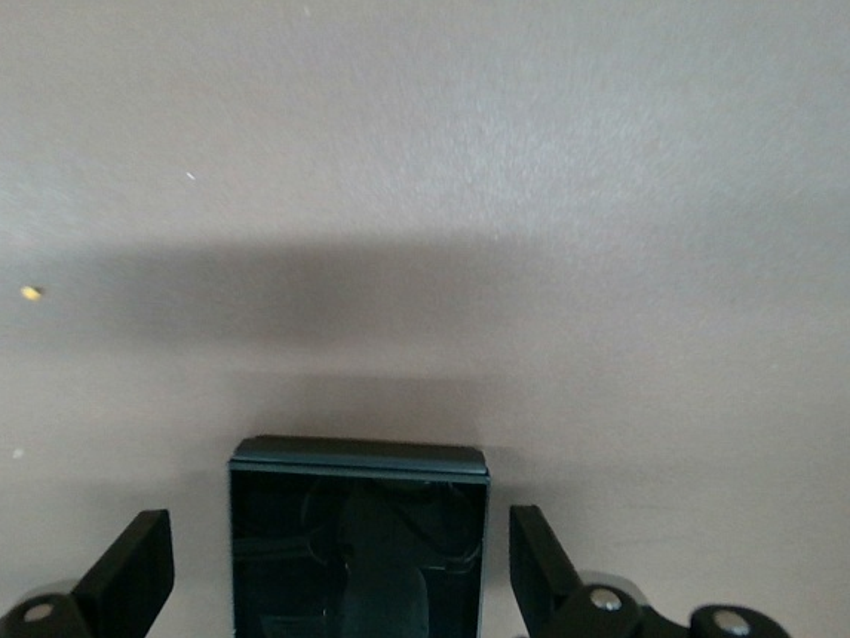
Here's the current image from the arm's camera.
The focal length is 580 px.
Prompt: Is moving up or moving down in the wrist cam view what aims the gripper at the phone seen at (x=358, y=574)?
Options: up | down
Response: down

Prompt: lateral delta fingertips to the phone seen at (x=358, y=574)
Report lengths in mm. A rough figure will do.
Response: Right: 5 millimeters

